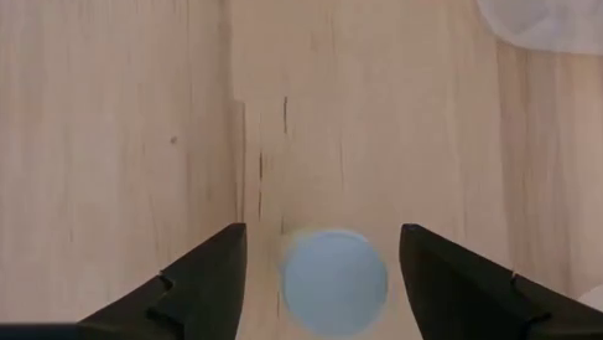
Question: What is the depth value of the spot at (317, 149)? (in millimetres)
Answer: 163 millimetres

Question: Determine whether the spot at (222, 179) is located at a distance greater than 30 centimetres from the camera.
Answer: No

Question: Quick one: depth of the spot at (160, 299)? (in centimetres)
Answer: 6.4 centimetres

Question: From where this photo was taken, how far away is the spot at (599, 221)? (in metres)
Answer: 0.173 metres

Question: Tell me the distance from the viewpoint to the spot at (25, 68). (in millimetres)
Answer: 154 millimetres

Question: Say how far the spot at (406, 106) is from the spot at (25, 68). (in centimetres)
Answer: 15.2 centimetres

